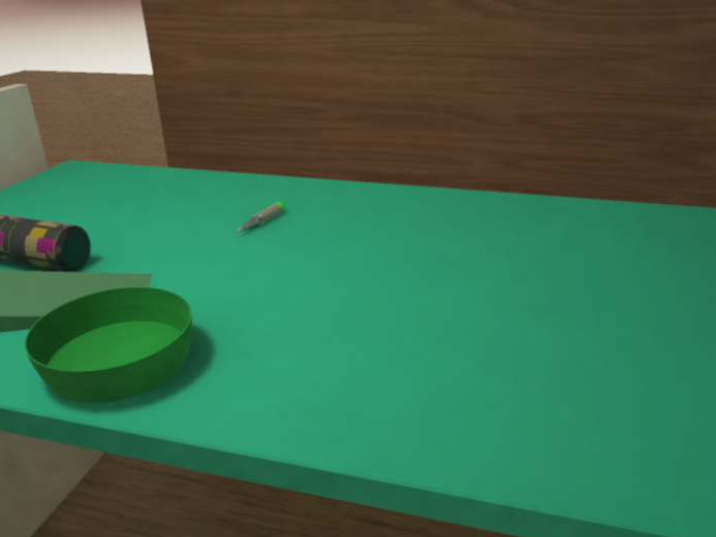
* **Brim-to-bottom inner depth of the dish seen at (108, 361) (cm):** 3.4
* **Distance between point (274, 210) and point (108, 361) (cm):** 35.0
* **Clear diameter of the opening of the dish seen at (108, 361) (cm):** 13.4
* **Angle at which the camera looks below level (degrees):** 27
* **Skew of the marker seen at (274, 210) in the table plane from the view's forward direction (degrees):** 29
